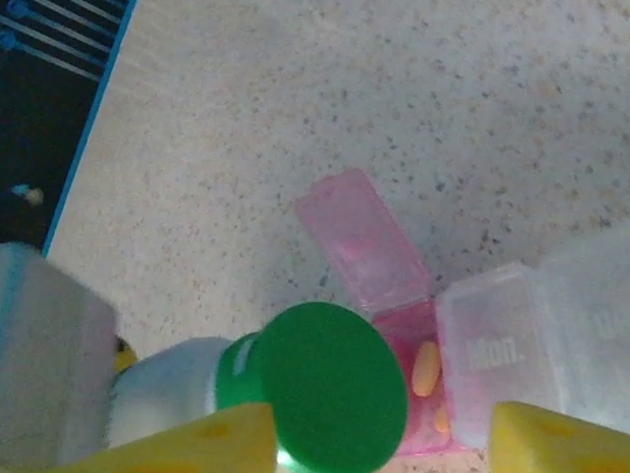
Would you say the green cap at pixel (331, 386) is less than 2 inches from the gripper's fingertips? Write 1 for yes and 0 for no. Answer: 1
